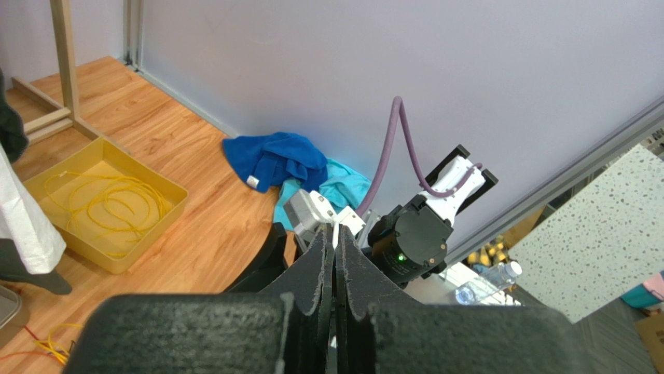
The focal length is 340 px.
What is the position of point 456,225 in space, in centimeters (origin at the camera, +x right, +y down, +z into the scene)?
(30.1, 8.9, 84.7)

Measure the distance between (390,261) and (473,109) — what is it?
464 mm

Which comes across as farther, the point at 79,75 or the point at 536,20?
the point at 79,75

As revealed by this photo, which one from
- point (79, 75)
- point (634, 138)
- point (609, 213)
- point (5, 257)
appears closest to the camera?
point (5, 257)

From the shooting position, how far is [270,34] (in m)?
0.74

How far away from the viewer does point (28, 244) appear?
1.036 feet

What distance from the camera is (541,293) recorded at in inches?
92.72

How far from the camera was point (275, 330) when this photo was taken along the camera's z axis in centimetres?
3.2

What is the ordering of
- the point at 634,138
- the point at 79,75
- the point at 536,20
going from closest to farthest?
the point at 536,20 < the point at 634,138 < the point at 79,75

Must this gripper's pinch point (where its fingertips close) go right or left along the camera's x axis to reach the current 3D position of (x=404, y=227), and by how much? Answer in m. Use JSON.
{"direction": "right", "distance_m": 0.071}

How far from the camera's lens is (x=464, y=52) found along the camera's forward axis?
0.62 metres

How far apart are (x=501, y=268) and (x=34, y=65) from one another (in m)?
1.12

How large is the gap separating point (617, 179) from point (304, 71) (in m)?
2.08

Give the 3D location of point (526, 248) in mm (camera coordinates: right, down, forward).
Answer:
(1285, 392, 2268)

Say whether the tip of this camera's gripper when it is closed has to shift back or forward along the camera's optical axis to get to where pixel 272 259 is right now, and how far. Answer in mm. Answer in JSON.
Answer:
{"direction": "forward", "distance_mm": 190}

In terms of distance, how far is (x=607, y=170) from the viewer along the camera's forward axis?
1933 mm

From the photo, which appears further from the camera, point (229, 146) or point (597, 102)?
point (229, 146)

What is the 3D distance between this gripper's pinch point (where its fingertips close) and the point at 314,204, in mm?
129

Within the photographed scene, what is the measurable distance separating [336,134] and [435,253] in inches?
21.07

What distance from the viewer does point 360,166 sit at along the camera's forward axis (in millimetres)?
853

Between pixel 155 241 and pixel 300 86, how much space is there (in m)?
0.45

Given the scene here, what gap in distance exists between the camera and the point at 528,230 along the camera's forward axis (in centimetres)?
248.8

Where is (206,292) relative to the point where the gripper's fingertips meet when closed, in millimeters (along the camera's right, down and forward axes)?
(-239, 168, 466)

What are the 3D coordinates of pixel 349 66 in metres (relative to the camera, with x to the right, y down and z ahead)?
(0.027, -0.263, 0.713)

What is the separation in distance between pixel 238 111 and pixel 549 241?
2172mm

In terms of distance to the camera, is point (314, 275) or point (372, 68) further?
point (372, 68)

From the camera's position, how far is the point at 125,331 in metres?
0.03
